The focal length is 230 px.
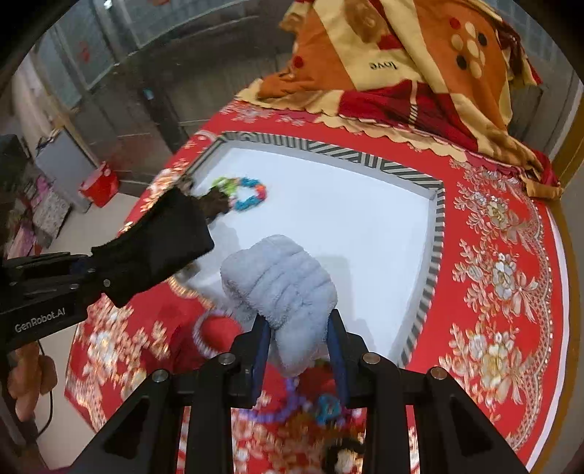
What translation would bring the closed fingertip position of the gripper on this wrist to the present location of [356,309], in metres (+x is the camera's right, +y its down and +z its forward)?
(0.057, 0.011, 0.074)

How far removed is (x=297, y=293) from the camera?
0.109m

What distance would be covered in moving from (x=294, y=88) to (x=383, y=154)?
254mm

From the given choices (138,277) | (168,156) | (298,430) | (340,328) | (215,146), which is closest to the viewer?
(340,328)

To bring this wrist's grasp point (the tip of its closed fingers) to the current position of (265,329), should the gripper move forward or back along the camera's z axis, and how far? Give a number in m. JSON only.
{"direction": "back", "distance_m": 0.027}

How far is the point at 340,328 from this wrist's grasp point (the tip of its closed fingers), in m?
0.037

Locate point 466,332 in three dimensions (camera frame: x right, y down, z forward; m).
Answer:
(0.180, 0.077, 0.176)

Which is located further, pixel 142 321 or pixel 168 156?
pixel 168 156

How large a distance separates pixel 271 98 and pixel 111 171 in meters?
2.241

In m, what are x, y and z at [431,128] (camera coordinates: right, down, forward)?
(0.244, -0.232, 0.296)

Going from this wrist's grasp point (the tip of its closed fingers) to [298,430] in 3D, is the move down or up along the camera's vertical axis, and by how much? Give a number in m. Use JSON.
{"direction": "down", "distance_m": 0.120}

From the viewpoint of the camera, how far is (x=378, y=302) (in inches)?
7.96

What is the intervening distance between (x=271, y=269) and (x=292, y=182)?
0.649ft

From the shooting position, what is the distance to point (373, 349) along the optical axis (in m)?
0.184

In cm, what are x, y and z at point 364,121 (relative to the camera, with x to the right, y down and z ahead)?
(12.2, -24.0, 32.8)

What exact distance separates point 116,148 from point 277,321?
2057mm

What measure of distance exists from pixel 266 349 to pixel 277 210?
194 mm

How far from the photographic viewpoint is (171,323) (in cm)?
22.1

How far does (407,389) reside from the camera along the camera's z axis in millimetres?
63

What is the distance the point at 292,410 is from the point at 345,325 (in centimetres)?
9.2

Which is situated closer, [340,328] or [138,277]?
[340,328]

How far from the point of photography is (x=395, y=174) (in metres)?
0.242

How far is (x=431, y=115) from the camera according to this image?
0.983 feet

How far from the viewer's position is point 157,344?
0.694ft

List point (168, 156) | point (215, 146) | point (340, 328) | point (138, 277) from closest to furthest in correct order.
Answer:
point (340, 328)
point (138, 277)
point (215, 146)
point (168, 156)

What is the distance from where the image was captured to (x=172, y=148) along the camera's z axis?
1009 mm
